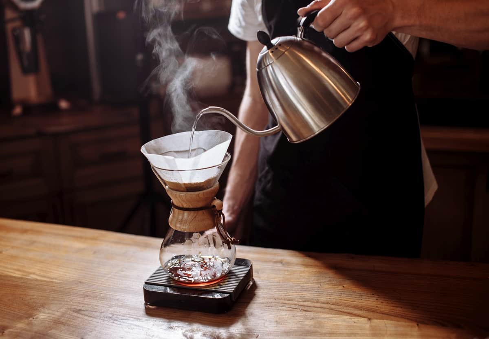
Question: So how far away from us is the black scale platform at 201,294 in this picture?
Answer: Around 48.0 in.

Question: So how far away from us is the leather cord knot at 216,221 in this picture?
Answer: Around 49.5 in.

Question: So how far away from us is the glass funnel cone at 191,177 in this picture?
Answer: Around 47.9 in.

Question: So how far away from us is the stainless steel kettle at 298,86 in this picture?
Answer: Around 45.6 in.

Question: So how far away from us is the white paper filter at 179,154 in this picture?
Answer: Around 51.3 in.

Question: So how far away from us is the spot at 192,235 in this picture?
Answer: Around 49.7 in.

